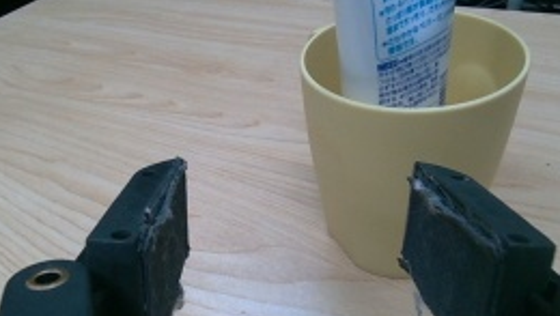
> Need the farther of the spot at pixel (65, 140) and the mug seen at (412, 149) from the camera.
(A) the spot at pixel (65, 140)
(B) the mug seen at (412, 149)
(A)
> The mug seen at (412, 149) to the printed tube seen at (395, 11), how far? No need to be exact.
5 centimetres
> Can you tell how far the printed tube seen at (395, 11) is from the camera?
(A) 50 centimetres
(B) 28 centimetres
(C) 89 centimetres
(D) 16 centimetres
(D)
